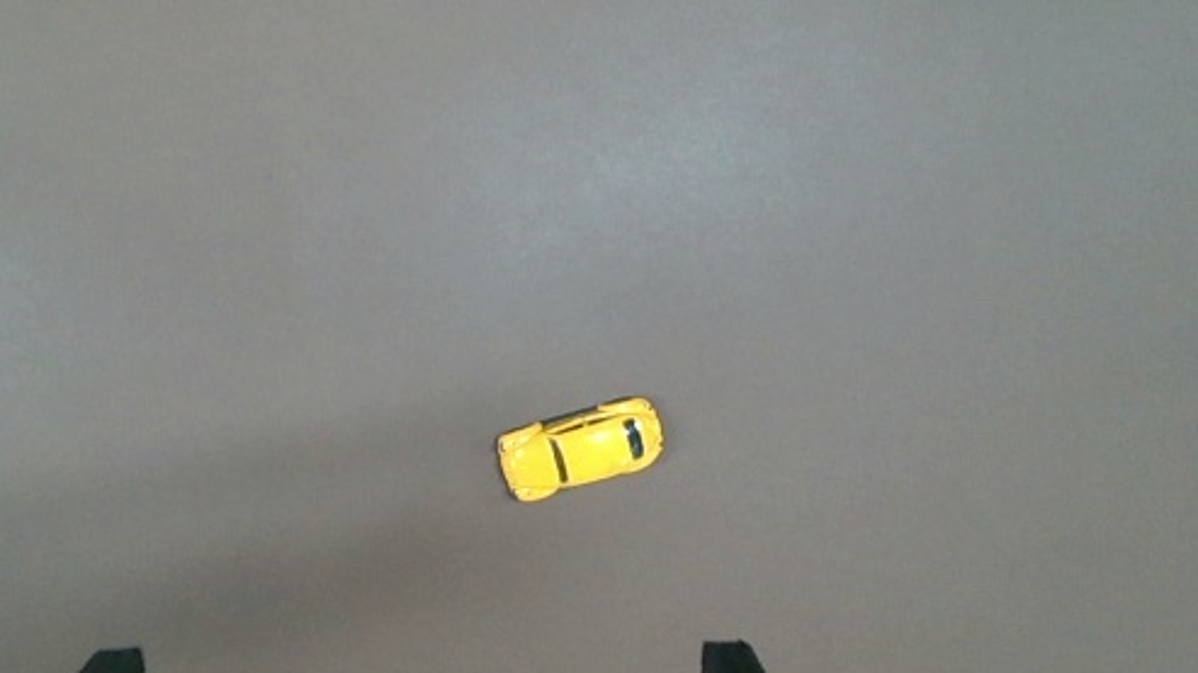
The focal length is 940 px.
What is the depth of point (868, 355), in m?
0.625
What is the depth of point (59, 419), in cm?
64.1
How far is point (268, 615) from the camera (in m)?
0.642
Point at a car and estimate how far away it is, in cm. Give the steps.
Location: (586, 445)
Endpoints: (504, 470), (660, 425)
Size in pixels = √((660 - 504)² + (470 - 425)²) = 162 px
Real size ≈ 10.6 cm
Depth = focal length × real size / size in pixels = 940 × 10.6 / 162 = 61.5 cm
